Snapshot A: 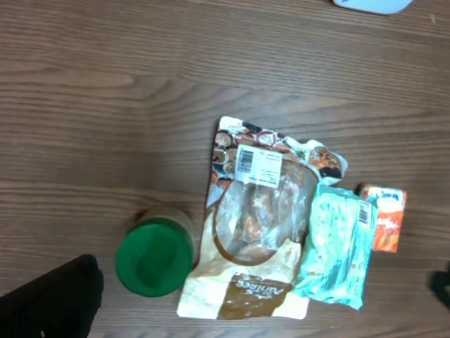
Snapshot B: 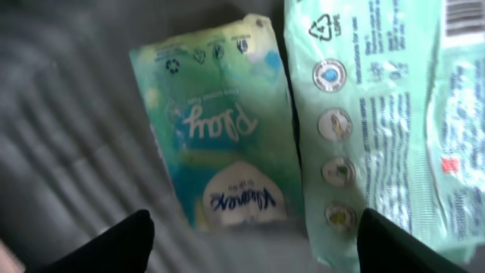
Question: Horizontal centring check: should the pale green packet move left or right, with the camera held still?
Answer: left

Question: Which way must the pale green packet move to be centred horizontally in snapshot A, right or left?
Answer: left

